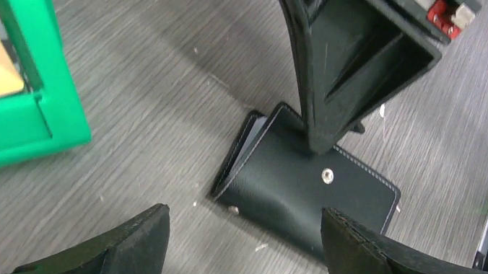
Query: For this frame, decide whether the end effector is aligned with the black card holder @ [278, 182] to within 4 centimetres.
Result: yep
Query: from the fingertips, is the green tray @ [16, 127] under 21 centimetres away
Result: yep
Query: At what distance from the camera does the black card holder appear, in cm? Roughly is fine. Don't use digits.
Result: nineteen centimetres
